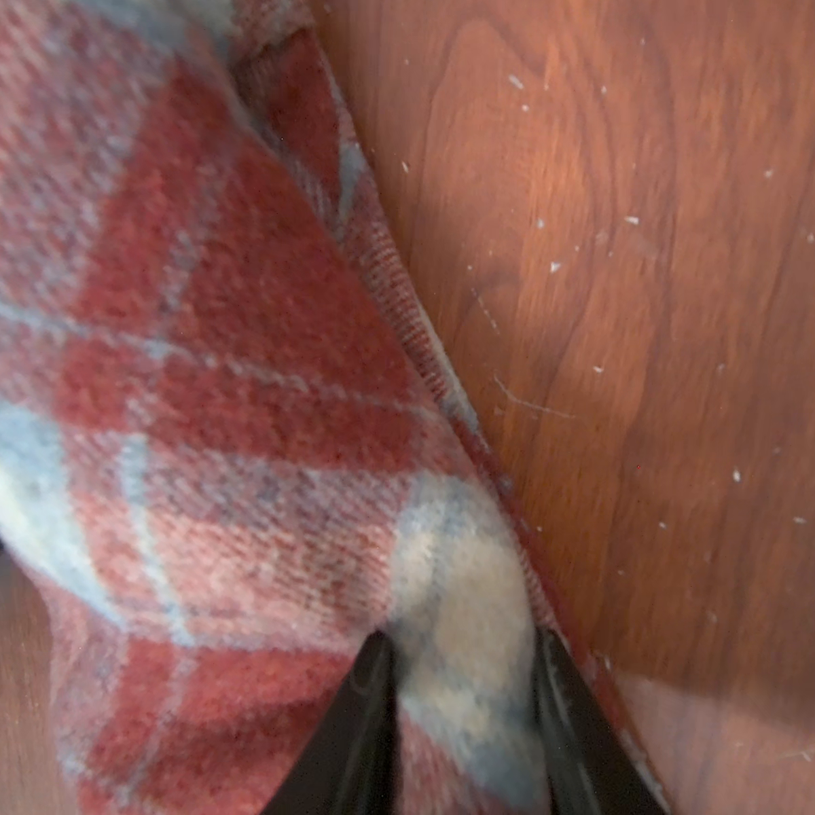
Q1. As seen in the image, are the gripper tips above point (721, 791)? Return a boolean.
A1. true

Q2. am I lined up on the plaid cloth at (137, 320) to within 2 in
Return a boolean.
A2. false

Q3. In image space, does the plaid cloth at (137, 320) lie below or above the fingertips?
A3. above

